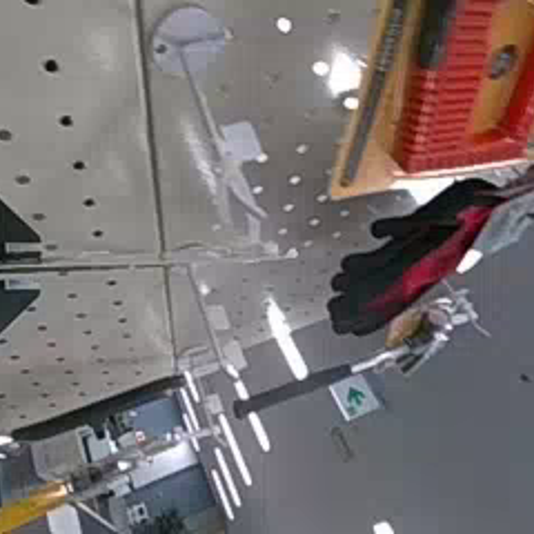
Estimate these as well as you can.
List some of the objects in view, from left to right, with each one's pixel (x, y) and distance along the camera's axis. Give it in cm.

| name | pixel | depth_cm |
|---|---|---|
| white pegboard | [263, 76] | 25.6 |
| white pegboard | [301, 288] | 49.6 |
| black and red glove | [426, 248] | 35.2 |

